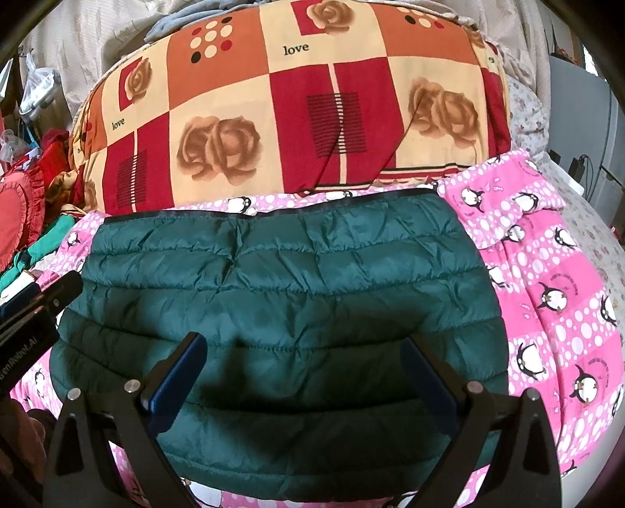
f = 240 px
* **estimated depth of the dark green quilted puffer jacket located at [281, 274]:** 7.0 in.
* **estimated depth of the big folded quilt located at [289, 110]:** 15.7 in.
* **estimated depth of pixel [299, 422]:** 4.6 in.
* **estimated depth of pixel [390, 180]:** 16.6 in.
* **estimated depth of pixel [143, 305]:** 6.4 in.
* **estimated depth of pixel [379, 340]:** 5.8 in.
